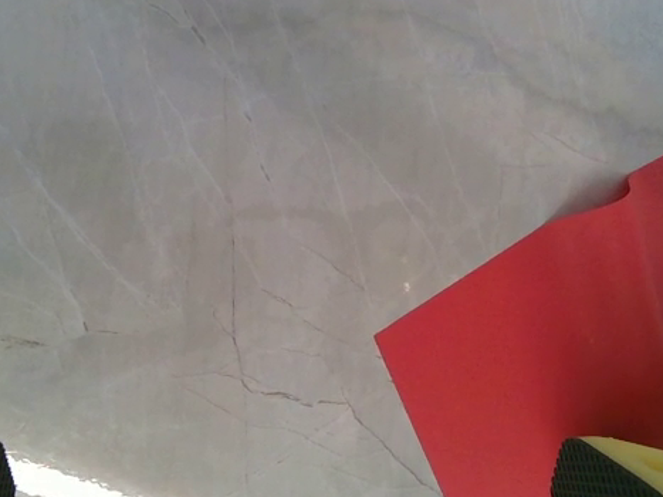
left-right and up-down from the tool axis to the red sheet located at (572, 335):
Right: 10.8 centimeters / down: 4.2 centimeters
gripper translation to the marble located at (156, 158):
Left: 3.1 centimeters / up: 3.3 centimeters / forward: 7.0 centimeters
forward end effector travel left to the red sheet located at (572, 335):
10.0 centimeters
